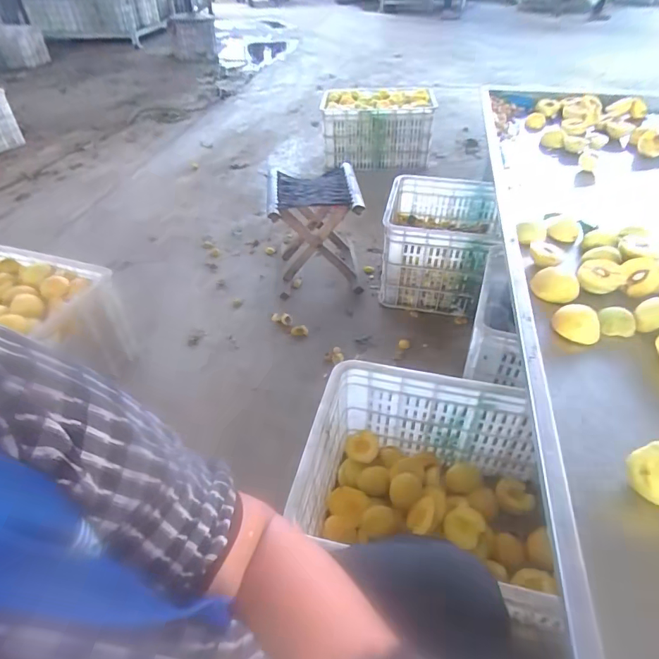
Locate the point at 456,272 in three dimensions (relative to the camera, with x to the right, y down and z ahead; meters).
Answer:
(0.371, -0.165, 1.319)

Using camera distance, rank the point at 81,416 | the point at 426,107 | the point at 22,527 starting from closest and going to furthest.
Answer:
the point at 22,527, the point at 81,416, the point at 426,107

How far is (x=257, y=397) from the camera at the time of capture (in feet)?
3.820

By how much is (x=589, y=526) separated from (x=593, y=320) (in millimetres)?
313

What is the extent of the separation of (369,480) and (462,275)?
0.700 meters

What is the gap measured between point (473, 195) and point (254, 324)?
2.739 ft

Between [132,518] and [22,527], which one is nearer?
[22,527]

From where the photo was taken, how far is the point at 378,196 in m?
1.595

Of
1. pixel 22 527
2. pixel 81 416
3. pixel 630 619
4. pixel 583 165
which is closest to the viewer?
pixel 22 527

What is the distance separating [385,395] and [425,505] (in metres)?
0.216

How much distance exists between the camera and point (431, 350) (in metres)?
1.299

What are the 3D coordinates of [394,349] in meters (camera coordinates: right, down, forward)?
(0.193, 0.062, 1.326)

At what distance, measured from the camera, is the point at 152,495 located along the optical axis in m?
0.223

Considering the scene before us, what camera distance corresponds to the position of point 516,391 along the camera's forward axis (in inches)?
30.91

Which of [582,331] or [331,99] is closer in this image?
[582,331]

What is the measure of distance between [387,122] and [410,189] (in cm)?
74.7

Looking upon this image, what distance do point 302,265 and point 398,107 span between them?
113.3 cm

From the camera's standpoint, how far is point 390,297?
1.430 m

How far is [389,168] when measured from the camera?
2348 mm

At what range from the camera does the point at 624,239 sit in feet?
2.853

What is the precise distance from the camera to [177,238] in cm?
187.1

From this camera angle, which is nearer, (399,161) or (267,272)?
(267,272)

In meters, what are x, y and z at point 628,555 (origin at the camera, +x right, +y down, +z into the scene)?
(0.329, 0.248, 0.479)
